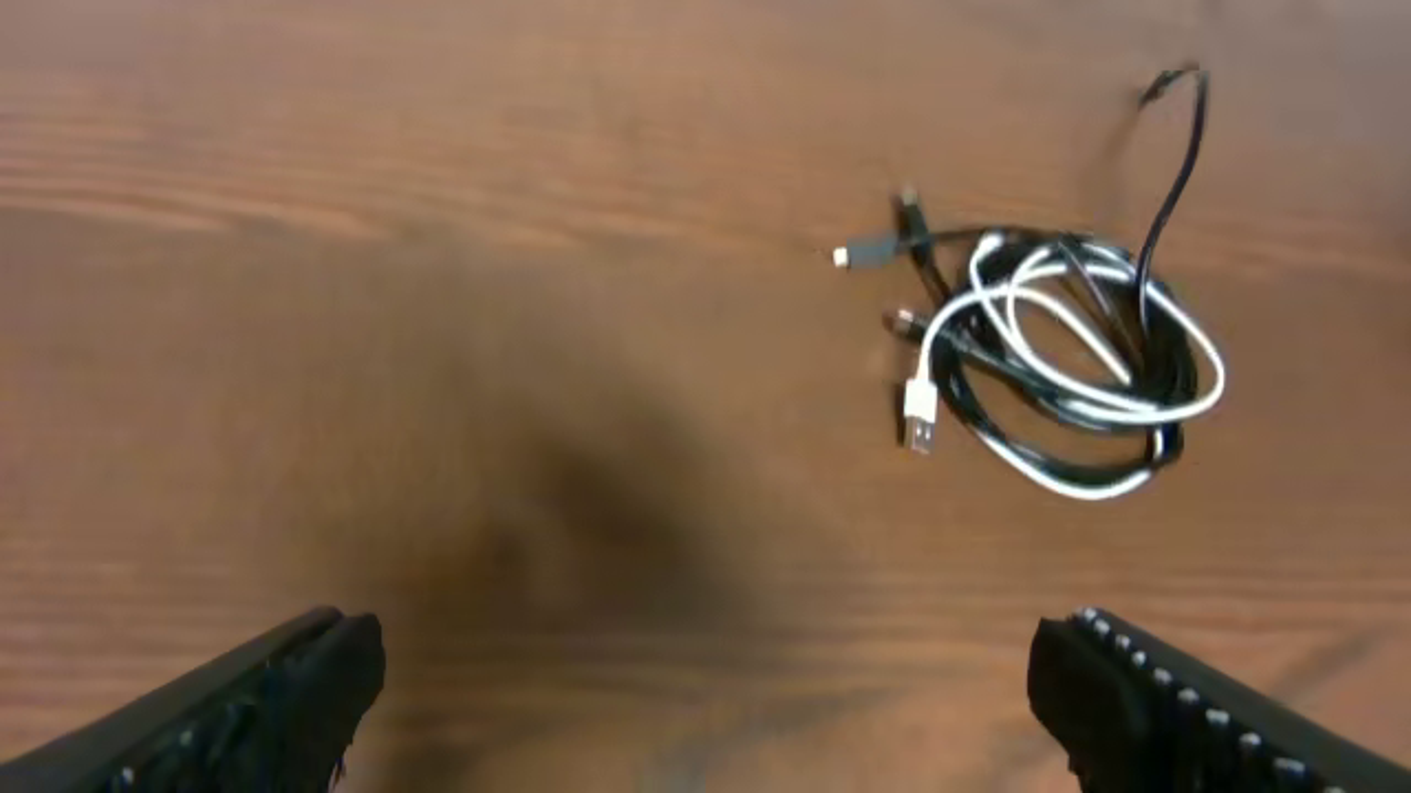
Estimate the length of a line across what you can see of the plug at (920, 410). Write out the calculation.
Actual span ≈ 2.9 cm
Endpoints: (920, 377), (920, 452)
Span in pixels = 452 - 377 = 75 px
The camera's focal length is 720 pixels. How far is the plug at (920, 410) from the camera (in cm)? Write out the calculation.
Depth = focal length * actual span / span in pixels = 720 * 2.9 / 75 = 27.8 cm
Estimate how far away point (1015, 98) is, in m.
0.409
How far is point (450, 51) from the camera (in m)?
0.341
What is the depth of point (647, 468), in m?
0.250
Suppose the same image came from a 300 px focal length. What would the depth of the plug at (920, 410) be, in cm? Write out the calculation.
Depth = focal length * actual span / span in pixels = 300 * 2.9 / 75 = 11.6 cm
